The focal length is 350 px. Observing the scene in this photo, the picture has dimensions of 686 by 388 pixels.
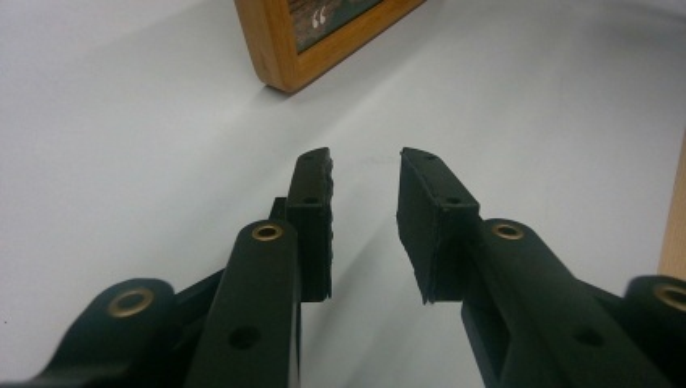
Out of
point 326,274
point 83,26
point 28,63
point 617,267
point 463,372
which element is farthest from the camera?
point 83,26

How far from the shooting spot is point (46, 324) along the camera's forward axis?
11.0 cm

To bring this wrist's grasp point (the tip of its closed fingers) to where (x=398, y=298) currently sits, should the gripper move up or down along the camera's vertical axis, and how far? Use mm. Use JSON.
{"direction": "down", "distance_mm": 43}

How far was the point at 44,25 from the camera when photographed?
0.192 m

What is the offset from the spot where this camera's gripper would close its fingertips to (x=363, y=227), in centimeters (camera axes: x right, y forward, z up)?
(0.3, 3.7, -1.8)

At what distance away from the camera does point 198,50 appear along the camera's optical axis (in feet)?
0.641

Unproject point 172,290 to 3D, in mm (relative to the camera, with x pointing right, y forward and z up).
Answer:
(-31, 63, -17)

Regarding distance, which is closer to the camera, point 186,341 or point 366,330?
point 186,341

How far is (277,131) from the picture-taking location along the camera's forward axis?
16.8 centimetres

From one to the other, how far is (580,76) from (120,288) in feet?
0.892

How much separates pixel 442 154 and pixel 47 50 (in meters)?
0.210

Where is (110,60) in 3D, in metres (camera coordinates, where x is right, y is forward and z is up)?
(-0.122, 0.182, 0.070)

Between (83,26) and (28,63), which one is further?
(83,26)

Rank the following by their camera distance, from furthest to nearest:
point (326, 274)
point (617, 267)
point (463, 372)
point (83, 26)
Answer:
1. point (83, 26)
2. point (617, 267)
3. point (463, 372)
4. point (326, 274)

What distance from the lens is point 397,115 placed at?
18.5cm

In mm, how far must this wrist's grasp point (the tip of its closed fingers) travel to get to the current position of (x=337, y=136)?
68

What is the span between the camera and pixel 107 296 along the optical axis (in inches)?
2.38

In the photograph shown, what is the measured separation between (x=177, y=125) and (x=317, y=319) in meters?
0.110

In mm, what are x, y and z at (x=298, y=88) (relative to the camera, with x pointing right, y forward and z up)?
(-23, 180, 54)

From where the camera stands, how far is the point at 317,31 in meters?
0.178

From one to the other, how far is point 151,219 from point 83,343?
0.091m

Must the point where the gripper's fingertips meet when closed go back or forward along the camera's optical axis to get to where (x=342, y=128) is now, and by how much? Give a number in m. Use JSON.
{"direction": "forward", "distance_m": 0.067}

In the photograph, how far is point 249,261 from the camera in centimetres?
6.7

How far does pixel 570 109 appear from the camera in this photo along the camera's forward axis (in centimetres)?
20.6

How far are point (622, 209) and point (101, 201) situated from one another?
231 mm

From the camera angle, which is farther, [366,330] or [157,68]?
[157,68]

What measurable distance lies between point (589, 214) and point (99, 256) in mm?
206
